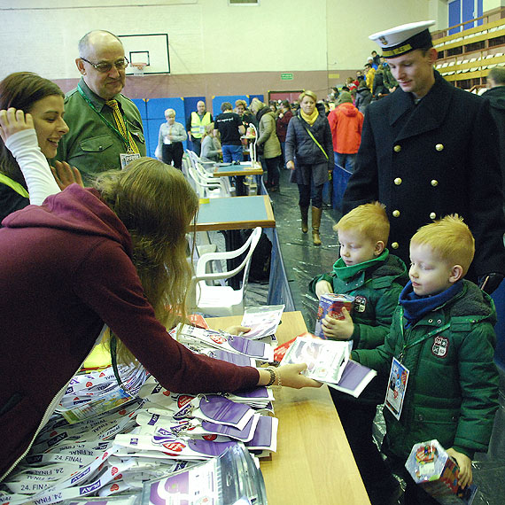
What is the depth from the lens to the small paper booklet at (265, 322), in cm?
182.4
